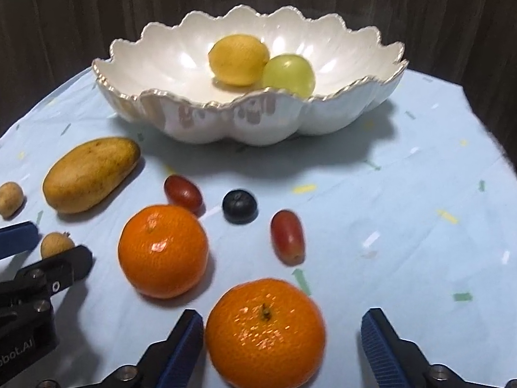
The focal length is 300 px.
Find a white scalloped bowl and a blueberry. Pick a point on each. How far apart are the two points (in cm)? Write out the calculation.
White scalloped bowl: pixel (158, 80), depth ~ 27.0 cm
Blueberry: pixel (238, 206), depth ~ 16.8 cm
Offset across the image ~ 18.6 cm
Depth offset = 27.0 - 16.8 = 10.2 cm
Straight-line distance = sqrt(offset across the image**2 + depth offset**2) = sqrt(18.6**2 + 10.2**2) = 21.2 cm
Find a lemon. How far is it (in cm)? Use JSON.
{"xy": [238, 58], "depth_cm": 23.7}
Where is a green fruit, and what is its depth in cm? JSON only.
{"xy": [286, 71], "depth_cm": 22.4}
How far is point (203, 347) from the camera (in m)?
0.12
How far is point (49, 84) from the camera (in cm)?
64.6
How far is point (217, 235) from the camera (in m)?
0.17
